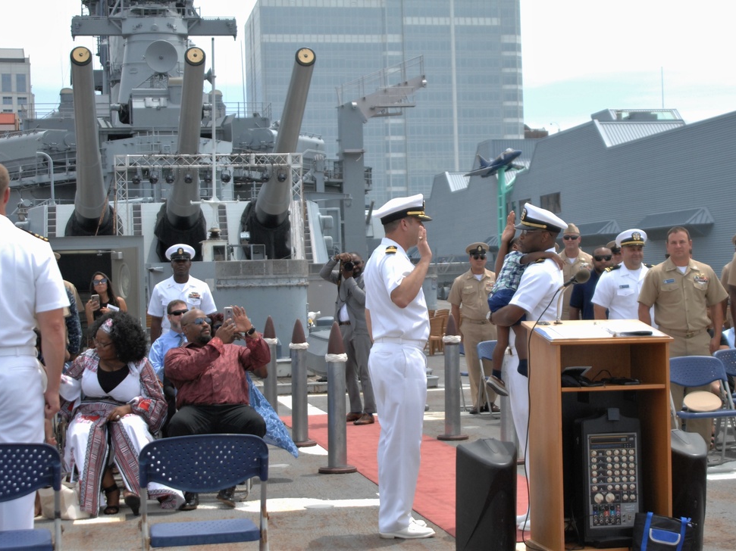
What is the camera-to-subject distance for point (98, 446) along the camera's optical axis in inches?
249

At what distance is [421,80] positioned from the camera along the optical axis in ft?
112

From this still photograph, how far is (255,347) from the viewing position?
21.8 feet

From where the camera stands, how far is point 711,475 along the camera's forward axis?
711 centimetres

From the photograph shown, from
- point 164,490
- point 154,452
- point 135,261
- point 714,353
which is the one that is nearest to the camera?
point 154,452

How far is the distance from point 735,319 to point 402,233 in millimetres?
3890

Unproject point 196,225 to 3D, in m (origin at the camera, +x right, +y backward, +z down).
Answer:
(-3.21, -17.92, -0.94)

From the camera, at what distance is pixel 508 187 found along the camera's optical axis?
166 ft

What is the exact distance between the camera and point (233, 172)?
79.2 ft

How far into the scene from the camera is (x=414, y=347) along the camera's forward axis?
5520mm

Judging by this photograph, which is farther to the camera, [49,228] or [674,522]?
[49,228]

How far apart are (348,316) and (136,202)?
9.75 meters

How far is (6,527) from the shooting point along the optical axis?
174 inches

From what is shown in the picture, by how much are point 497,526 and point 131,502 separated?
2.66m

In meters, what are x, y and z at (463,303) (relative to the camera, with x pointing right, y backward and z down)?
(1.09, -10.91, 0.32)

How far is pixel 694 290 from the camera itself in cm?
798

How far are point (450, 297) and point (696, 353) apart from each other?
133 inches

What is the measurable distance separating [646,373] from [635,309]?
3.90 metres

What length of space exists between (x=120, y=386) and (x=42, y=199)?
2332 cm

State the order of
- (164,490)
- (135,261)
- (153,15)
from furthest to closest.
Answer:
(153,15) → (135,261) → (164,490)

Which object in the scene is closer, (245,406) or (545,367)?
(545,367)

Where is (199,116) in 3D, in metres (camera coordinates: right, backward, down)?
(-2.88, -16.37, -2.72)

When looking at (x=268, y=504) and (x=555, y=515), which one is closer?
(x=555, y=515)
